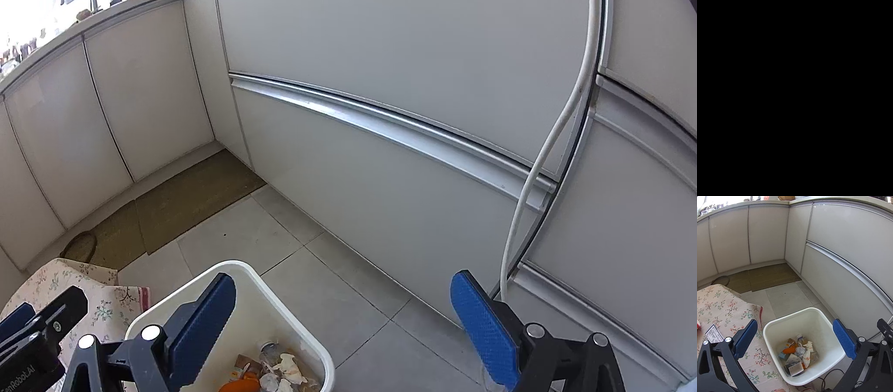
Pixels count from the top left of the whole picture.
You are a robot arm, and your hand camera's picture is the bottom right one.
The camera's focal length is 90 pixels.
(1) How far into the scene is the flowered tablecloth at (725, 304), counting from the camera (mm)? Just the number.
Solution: 309
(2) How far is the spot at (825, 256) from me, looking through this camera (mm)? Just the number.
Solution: 506
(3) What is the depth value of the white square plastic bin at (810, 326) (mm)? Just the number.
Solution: 406
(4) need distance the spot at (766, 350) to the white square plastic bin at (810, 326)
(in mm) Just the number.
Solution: 238
